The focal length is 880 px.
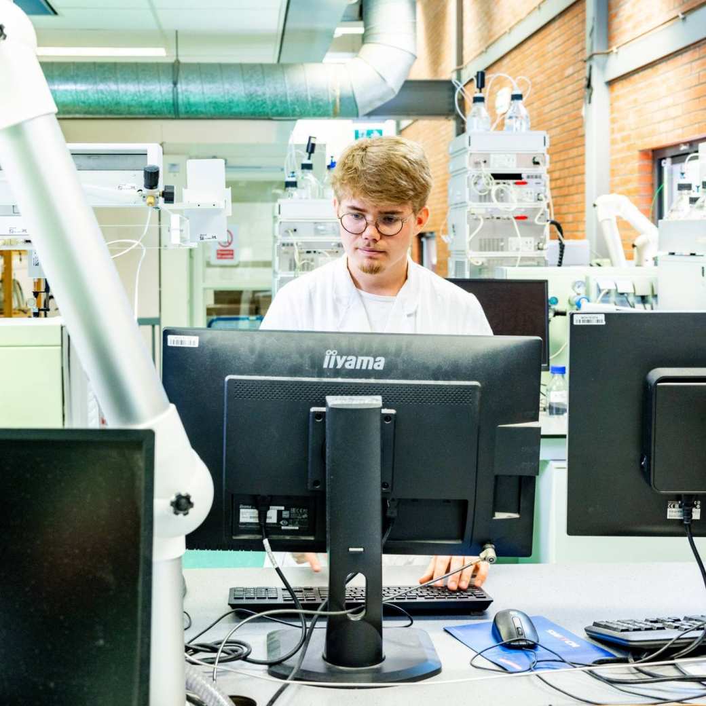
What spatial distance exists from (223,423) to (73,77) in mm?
5449

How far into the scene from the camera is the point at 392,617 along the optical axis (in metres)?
1.37

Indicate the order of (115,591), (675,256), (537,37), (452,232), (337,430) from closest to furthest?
1. (115,591)
2. (337,430)
3. (675,256)
4. (452,232)
5. (537,37)

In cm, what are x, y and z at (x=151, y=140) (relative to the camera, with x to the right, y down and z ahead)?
(-164, -173, 719)

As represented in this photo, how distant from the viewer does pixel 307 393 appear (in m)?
1.17

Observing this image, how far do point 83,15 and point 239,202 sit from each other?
2.14m

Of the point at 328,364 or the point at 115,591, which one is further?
the point at 328,364

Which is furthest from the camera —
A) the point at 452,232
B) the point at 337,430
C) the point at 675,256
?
the point at 452,232

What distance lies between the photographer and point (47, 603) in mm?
746

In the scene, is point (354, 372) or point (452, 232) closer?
point (354, 372)

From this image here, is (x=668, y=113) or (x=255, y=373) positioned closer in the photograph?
(x=255, y=373)

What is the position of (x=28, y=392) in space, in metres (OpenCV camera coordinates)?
(-0.51, 0.06, 1.39)

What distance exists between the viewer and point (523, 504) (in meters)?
1.23

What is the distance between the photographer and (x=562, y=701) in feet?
3.54

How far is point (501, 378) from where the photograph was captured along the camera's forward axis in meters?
1.20

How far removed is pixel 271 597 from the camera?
140cm

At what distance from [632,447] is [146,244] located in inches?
228

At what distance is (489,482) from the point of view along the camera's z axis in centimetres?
120

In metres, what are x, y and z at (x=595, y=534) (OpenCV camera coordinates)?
(0.35, 0.26, 1.28)

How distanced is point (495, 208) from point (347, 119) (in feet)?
9.31

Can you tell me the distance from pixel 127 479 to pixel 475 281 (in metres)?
2.34

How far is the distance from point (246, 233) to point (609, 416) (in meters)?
6.57

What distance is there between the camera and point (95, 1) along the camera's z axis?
5.46 meters
